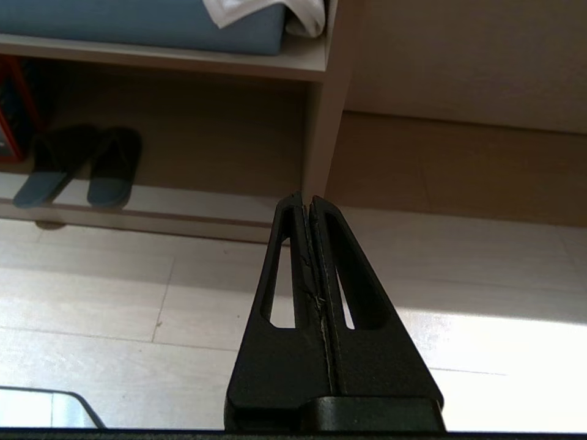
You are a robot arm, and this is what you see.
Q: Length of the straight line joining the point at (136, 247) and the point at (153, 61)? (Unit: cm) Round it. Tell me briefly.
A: About 43 cm, straight-line.
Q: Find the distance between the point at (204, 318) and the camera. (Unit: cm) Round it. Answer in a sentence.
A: It's roughly 76 cm from the lens.
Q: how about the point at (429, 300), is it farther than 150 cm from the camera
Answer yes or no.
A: No.
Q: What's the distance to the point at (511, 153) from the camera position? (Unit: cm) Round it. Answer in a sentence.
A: It's 115 cm away.
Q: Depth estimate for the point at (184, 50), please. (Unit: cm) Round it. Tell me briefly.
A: Roughly 57 cm.
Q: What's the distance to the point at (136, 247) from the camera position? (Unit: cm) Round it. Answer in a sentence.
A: It's 85 cm away.
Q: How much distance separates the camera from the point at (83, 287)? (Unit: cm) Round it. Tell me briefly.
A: Somewhere near 78 cm.
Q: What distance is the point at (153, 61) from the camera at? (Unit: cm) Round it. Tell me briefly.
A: 56 cm.
